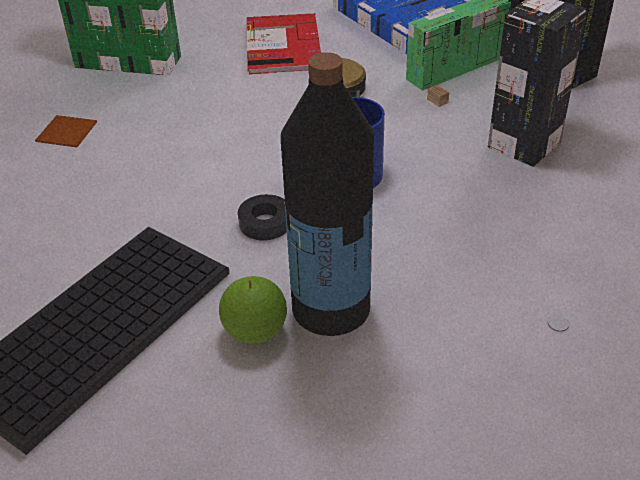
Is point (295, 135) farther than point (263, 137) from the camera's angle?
No

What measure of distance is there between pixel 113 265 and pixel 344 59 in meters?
0.51

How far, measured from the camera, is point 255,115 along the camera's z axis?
1.23 meters

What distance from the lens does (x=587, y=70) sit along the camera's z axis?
49.60 inches

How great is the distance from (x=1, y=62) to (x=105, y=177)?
0.39 m

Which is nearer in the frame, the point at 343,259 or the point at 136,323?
the point at 343,259

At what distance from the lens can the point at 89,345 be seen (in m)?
0.89

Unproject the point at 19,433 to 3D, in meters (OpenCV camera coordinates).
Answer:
(-0.289, 0.186, 0.808)

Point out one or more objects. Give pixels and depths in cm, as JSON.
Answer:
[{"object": "bottle", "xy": [328, 202], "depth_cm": 78.4}, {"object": "coin", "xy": [558, 323], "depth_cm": 91.1}]

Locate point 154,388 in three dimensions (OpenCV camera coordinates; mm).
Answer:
(-170, 153, 862)

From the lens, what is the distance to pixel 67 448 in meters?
0.81

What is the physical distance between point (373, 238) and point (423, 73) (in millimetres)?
345

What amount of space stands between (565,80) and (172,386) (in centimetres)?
62.3

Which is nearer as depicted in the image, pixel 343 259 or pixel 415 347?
pixel 343 259

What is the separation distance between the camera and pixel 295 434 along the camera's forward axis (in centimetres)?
81.5

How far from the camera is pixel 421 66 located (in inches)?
49.04

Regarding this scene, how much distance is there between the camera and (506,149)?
3.728ft

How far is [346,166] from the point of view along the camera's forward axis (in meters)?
0.76
